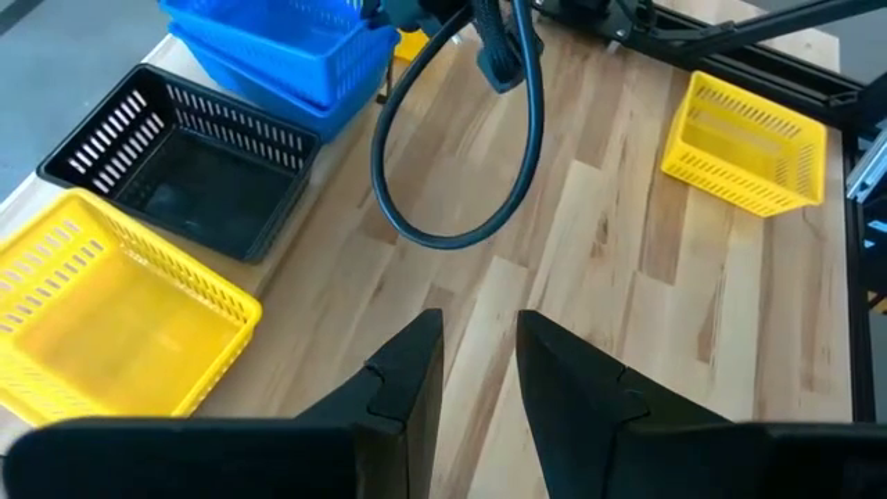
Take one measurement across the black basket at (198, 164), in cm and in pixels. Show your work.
Actual span ≈ 17.4 cm
Opposite edges: (88, 117), (294, 203)
Apparent span = √((294 − 88)² + (203 − 117)²) = 223 px
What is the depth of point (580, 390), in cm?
6.9
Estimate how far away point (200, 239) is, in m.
0.345
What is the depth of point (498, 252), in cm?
43.3
